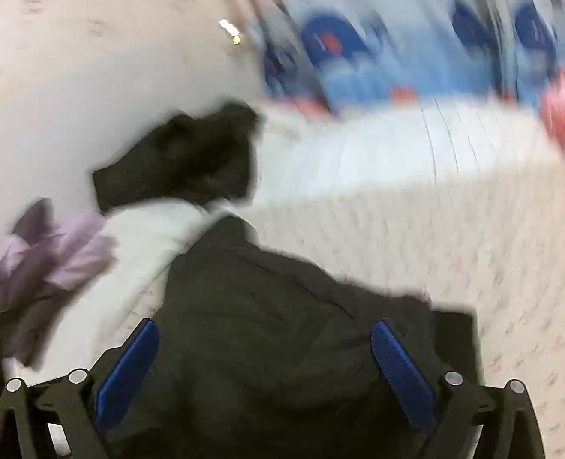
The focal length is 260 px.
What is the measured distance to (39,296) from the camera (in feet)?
0.999

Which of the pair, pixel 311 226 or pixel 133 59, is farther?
pixel 133 59

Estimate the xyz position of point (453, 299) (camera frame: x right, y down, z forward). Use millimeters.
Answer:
(195, 74, 246)

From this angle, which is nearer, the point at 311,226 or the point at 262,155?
the point at 311,226

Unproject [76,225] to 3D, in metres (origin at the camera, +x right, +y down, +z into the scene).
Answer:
(-0.391, -0.015, 0.394)

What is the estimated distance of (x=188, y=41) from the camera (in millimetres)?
985

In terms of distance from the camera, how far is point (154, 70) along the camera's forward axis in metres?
0.926

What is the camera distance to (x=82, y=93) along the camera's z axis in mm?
655

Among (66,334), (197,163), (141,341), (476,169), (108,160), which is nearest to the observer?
(141,341)

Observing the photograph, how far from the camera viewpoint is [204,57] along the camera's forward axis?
1.029 m

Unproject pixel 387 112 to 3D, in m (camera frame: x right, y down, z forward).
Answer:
(0.313, -0.347, 0.680)

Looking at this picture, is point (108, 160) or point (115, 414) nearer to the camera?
point (115, 414)

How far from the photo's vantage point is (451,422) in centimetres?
4.4

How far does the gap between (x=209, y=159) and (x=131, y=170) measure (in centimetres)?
21.9

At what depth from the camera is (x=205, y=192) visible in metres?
0.681

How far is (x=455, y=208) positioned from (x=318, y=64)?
699mm

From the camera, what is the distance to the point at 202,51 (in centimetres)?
101.1

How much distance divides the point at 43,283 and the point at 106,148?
0.645 metres

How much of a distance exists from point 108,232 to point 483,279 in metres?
0.665

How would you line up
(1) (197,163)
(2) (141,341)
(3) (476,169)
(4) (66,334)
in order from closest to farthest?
(2) (141,341), (4) (66,334), (3) (476,169), (1) (197,163)

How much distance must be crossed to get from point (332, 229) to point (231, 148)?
1.385 feet

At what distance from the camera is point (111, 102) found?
77.3cm

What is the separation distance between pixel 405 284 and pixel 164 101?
1154mm
